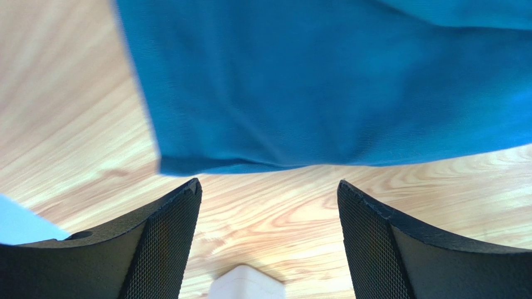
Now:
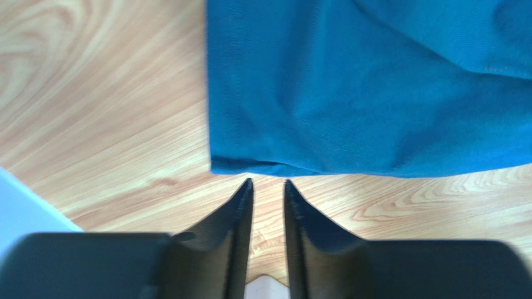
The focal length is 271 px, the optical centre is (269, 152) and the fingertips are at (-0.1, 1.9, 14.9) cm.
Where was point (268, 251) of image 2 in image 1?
[241, 241]
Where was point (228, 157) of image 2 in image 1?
[178, 157]
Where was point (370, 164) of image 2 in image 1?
[326, 151]
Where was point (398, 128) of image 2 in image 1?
[356, 108]
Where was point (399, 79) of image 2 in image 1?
[351, 45]
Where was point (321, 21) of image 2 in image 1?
out of view
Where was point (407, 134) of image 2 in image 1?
[367, 114]
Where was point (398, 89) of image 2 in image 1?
[352, 58]
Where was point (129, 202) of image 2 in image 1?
[86, 194]
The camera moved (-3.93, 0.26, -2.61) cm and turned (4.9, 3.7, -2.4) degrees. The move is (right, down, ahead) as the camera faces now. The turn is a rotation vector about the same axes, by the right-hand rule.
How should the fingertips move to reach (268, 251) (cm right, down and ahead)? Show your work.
In image 1: (241, 241)
Lens distortion: small
Corrected for the turn = (241, 241) rotated by (-4.9, -3.7, 2.4) degrees = (218, 267)
Parallax in x = 218 − 268 = -50 px
Pixels from centre = 218 − 269 = -51 px
Depth = (focal length × move right − pixels from centre × move ahead) / parallax = (271 × (-3.93) − (-51) × (-2.61)) / (-50) = (-1065.03 − 133.11) / (-50) = -1198.14 / (-50) = 24.0 cm
Right of the camera = (x − centre x) × depth / focal length = (268 − 269) × 24.0 / 271 = -0.1 cm
Down from the camera = (y − centre y) × depth / focal length = (251 − 152) × 24.0 / 271 = 8.8 cm
From the fingertips = (right, down, depth) − fingertips = (-0.1, 8.8, 24.0) − (-0.1, 1.9, 14.9) = (0.0, 6.9, 9.1) cm
Is that point where the fingertips would close? no
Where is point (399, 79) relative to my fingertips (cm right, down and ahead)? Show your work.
In image 1: (351, 45)
Lens distortion: small
Corrected for the turn = (351, 45) rotated by (-4.9, -3.7, 2.4) degrees = (334, 76)
Parallax in x = 334 − 399 = -65 px
Pixels from centre = 334 − 269 = 65 px
Depth = (focal length × move right − pixels from centre × move ahead) / parallax = (271 × (-3.93) − 65 × (-2.61)) / (-65) = (-1065.03 − (-169.65)) / (-65) = -895.38 / (-65) = 13.8 cm
Right of the camera = (x − centre x) × depth / focal length = (399 − 269) × 13.8 / 271 = 6.6 cm
Down from the camera = (y − centre y) × depth / focal length = (79 − 152) × 13.8 / 271 = -3.7 cm
From the fingertips = (right, down, depth) − fingertips = (6.6, -3.7, 13.8) − (-0.1, 1.9, 14.9) = (6.7, -5.6, -1.1) cm
Is that point where the fingertips would close? no
